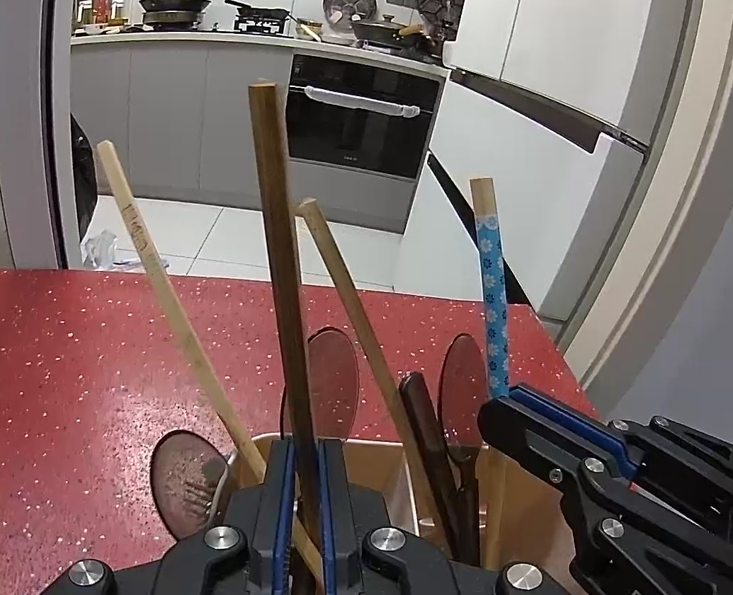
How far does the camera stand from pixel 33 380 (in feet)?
0.91

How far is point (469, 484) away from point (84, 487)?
238 mm

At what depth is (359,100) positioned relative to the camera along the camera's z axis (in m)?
1.62

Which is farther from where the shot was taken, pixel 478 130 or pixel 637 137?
pixel 478 130

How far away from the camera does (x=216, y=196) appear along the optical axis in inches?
72.55

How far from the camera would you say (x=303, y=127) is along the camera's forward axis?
66.85 inches

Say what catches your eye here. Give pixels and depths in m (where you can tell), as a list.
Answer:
- dark brown chopstick (280, 254): 0.092 m
- beige utensil holder (379, 466): 0.180 m
- blue flowered band (493, 296)
- oven (361, 119): 1.698 m

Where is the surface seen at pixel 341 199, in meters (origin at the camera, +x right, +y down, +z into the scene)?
(-0.103, -0.432, 1.898)

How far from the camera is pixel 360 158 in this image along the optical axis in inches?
70.73

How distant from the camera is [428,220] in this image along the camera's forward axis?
121.5 cm

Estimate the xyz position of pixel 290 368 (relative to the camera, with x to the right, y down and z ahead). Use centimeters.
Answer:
(-1.8, 1.7, 10.5)

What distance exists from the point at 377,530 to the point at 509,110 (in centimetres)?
84.2

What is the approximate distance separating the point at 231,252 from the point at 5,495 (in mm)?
1456

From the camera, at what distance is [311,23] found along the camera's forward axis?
1.82m

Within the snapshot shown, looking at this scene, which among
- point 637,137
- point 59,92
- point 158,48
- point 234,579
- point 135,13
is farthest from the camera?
point 135,13

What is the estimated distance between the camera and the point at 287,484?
9.6 centimetres

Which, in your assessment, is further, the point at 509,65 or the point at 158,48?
the point at 158,48

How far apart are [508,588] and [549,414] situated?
93 millimetres
